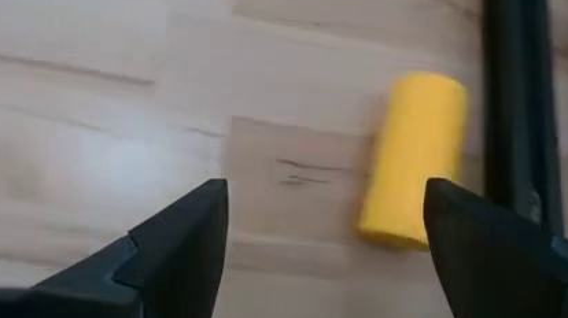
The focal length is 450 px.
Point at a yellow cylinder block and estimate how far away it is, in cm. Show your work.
Position in the image: (413, 159)
Edges: (372, 150), (459, 170)
Span in the image = sqrt((459 - 372)^2 + (170 - 150)^2) = 89 px
True span: about 3.1 cm
Distance from the camera = focal length * true span / span in the image = 450 * 3.1 / 89 = 15.7 cm
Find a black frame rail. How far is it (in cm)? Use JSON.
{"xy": [523, 37], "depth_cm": 18.9}
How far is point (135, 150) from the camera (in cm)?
16.7
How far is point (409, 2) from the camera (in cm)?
20.5
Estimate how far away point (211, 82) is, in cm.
17.9
